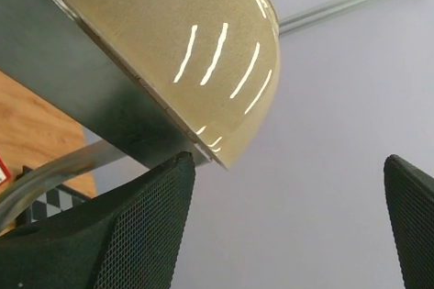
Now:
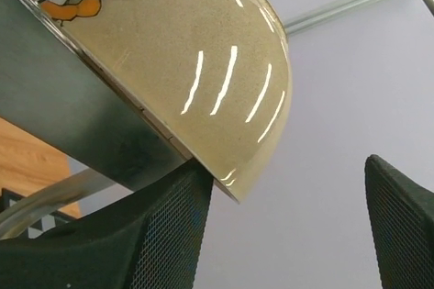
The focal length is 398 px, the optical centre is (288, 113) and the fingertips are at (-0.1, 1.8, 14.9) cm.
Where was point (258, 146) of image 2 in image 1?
[244, 117]
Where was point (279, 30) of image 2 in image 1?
[268, 9]
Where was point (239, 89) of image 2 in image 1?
[227, 62]
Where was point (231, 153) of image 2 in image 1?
[219, 122]
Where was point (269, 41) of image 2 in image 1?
[254, 17]
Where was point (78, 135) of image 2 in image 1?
[83, 102]
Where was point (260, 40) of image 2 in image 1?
[245, 15]
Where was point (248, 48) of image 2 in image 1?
[233, 22]
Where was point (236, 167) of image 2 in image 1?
[222, 135]
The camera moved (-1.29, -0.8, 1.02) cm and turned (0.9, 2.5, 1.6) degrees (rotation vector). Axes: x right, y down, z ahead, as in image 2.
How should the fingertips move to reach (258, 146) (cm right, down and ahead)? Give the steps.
In image 1: (244, 117)
Lens distortion: small
Corrected for the turn = (244, 117) rotated by (-0.9, -2.5, -1.6) degrees = (227, 125)
Disparity in x = 227 − 258 = -31 px
Pixels from centre = 227 − 288 = -61 px
Depth = (focal length × move right − pixels from centre × move ahead) ÷ disparity = (398 × (-1.29) − (-61) × 1.02) ÷ (-31) = (-513.42 − (-62.22)) ÷ (-31) = -451.2 ÷ (-31) = 14.6 cm
Right of the camera = (x − centre x) × depth ÷ focal length = (258 − 288) × 14.6 ÷ 398 = -1.1 cm
Down from the camera = (y − centre y) × depth ÷ focal length = (146 − 113) × 14.6 ÷ 398 = 1.2 cm
From the fingertips = (right, down, depth) − fingertips = (-1.1, 1.2, 14.6) − (-0.1, 1.8, 14.9) = (-1.0, -0.6, -0.3) cm
If I closed now, would that point be between the fingertips? yes
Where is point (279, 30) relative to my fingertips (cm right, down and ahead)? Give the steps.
In image 1: (268, 9)
Lens distortion: small
Corrected for the turn = (268, 9) rotated by (-0.9, -2.5, -1.6) degrees = (248, 16)
Disparity in x = 248 − 279 = -31 px
Pixels from centre = 248 − 288 = -40 px
Depth = (focal length × move right − pixels from centre × move ahead) ÷ disparity = (398 × (-1.29) − (-40) × 1.02) ÷ (-31) = (-513.42 − (-40.8)) ÷ (-31) = -472.62 ÷ (-31) = 15.2 cm
Right of the camera = (x − centre x) × depth ÷ focal length = (279 − 288) × 15.2 ÷ 398 = -0.3 cm
Down from the camera = (y − centre y) × depth ÷ focal length = (30 − 113) × 15.2 ÷ 398 = -3.2 cm
From the fingertips = (right, down, depth) − fingertips = (-0.3, -3.2, 15.2) − (-0.1, 1.8, 14.9) = (-0.2, -5.0, 0.3) cm
If I closed now, would that point be between the fingertips? no
